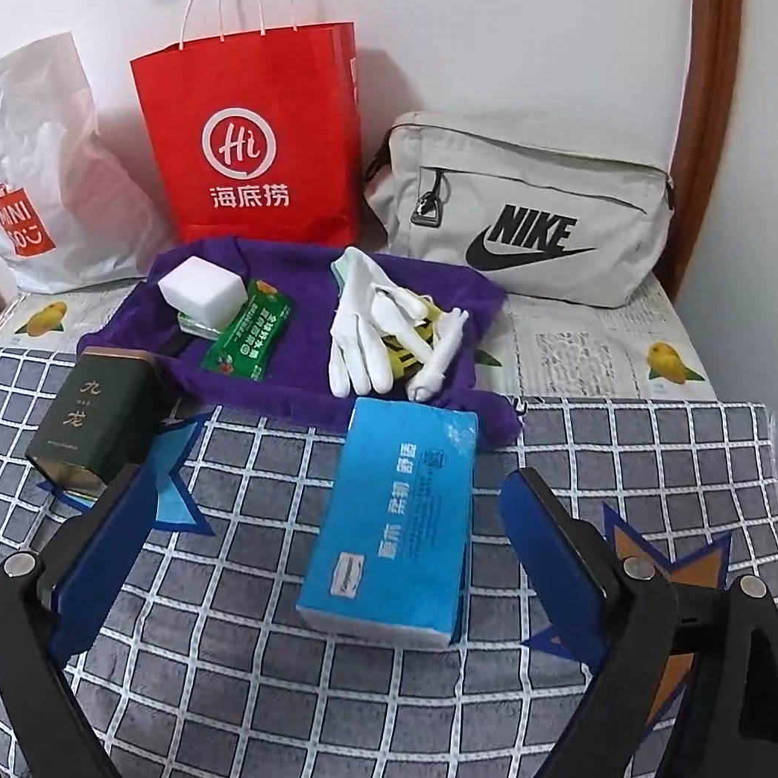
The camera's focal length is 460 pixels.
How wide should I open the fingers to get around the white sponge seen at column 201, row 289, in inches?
2.2 inches
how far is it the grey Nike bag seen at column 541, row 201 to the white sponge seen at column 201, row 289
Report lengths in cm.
35.2 centimetres
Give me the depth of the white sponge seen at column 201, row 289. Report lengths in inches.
16.3 inches
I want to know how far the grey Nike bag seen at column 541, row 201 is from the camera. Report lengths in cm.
42.3 centimetres
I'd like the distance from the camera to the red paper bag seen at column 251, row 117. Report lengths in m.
0.432 metres
